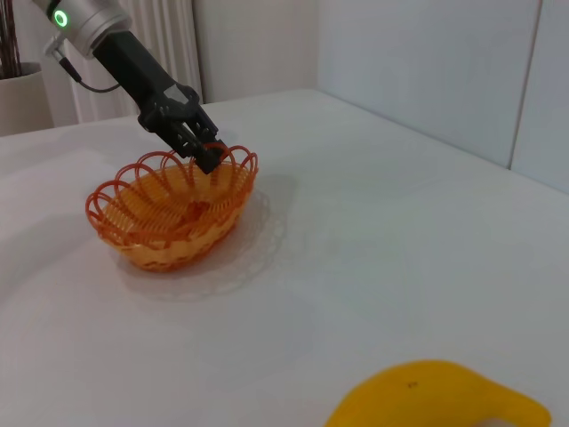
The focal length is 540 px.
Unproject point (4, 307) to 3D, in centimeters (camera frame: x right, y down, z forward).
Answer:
(-19.2, 6.2, 36.5)

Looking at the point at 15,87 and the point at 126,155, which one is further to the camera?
the point at 15,87

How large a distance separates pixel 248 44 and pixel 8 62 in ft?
5.254

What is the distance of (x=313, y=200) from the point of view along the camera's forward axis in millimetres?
497

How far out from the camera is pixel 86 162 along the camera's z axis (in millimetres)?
606

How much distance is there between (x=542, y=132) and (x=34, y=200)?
48.3 centimetres

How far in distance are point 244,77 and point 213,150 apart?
765 mm

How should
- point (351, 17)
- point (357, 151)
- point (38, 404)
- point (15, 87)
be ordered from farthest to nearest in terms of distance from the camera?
point (15, 87) > point (351, 17) > point (357, 151) > point (38, 404)

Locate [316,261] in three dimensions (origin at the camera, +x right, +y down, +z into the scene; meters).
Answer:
(0.019, 0.035, 0.401)

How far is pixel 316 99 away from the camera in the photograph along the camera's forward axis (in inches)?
32.18

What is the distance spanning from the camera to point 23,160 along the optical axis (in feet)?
2.028

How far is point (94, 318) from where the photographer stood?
1.149 ft

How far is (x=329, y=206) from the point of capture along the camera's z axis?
0.484 metres

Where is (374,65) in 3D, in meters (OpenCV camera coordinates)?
(0.112, -0.198, 0.717)

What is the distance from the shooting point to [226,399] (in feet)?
0.931

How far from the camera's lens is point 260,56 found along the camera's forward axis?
1.073 m

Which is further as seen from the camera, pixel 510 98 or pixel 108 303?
pixel 510 98

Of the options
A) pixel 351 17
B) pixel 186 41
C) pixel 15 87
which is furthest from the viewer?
pixel 15 87

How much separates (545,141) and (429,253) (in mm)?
189

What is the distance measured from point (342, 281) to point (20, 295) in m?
0.223

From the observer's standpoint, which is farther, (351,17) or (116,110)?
(116,110)

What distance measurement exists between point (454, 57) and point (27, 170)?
47.8 cm

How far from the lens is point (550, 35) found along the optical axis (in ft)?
1.556
